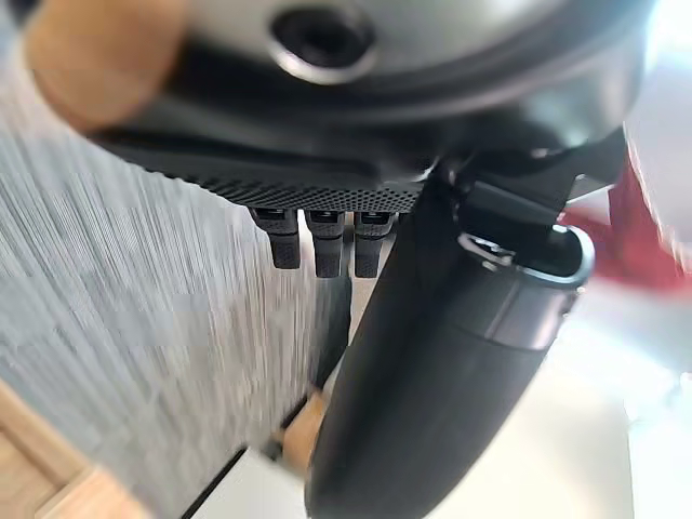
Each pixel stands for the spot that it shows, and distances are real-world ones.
The distance of the spot at column 56, row 235 from the spot at column 200, row 216 is about 34.9 centimeters.
Of the spot at column 292, row 175 and the spot at column 62, row 476, the more distant from the viewpoint is the spot at column 62, row 476.
Of the spot at column 56, row 235 and the spot at column 372, row 346, the one sitting further away is the spot at column 56, row 235.
Depth comparison of the spot at column 500, row 398 and the spot at column 200, row 216: the farther is the spot at column 200, row 216.
Looking through the camera, the spot at column 157, row 386 is about 111.9 centimeters away.
Taking depth into account, the spot at column 500, row 398 and the spot at column 62, row 476 are 63.4 centimeters apart.
